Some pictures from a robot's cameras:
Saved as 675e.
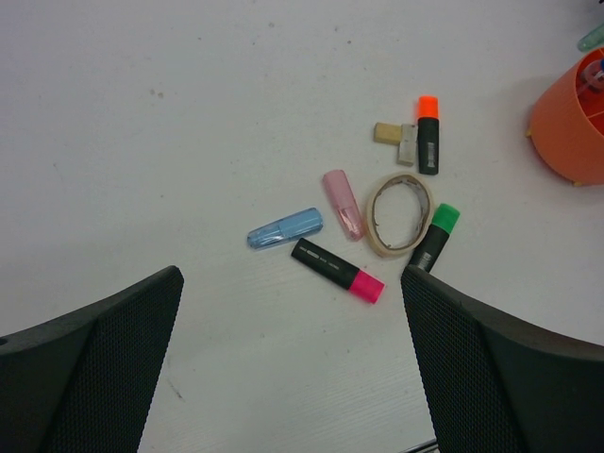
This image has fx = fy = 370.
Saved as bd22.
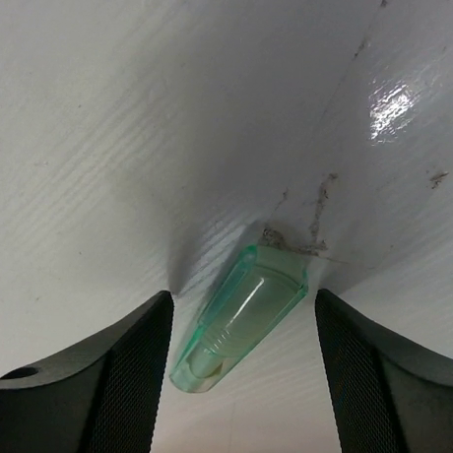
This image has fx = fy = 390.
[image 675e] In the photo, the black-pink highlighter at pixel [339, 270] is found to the right of the gripper.
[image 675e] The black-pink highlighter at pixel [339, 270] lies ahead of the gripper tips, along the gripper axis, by 14.8 cm.
